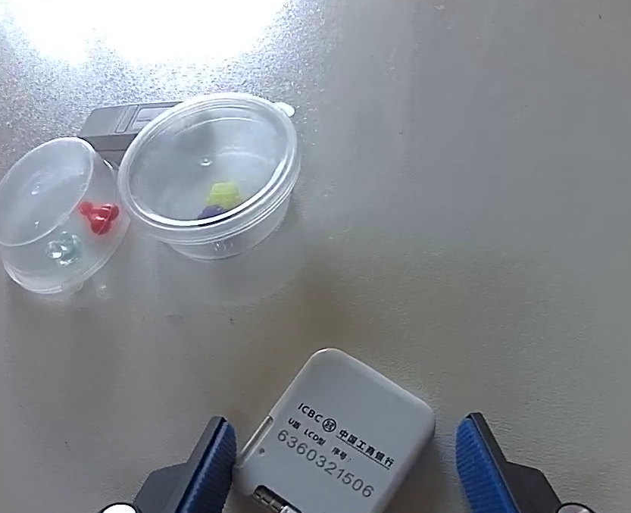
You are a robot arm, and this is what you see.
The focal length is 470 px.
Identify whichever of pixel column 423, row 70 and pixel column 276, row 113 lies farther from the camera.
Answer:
Pixel column 423, row 70 is the farther one.
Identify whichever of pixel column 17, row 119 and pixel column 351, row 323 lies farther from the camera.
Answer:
Pixel column 17, row 119 is the farther one.
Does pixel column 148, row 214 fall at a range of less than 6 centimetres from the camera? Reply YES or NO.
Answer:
NO.
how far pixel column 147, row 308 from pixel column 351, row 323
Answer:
About 6.6 centimetres.
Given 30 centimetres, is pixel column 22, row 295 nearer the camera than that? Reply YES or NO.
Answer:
YES.
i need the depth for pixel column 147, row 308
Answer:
Estimated at 14.5 centimetres.
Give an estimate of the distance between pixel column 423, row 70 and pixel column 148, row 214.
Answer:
Around 13.5 centimetres.
